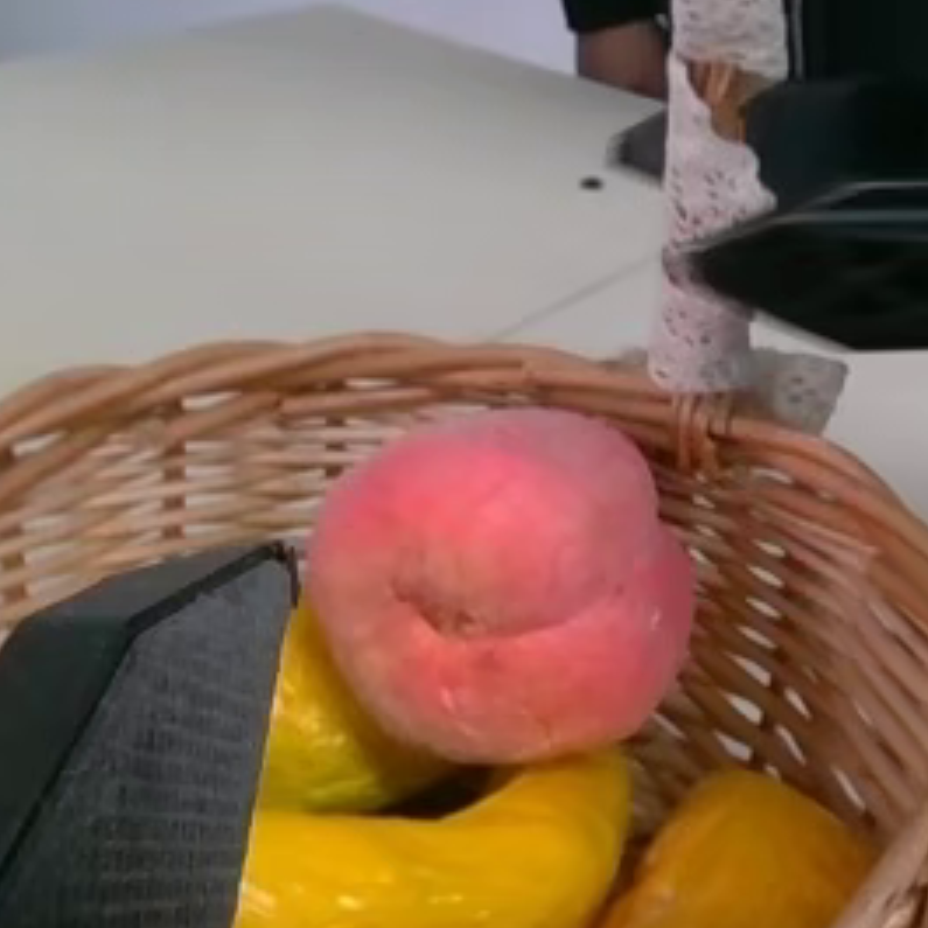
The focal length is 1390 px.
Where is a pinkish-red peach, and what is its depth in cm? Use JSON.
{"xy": [499, 576], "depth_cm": 22.1}
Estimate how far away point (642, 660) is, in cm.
23.5
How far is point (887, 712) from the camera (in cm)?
23.8
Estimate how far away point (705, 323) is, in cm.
25.5
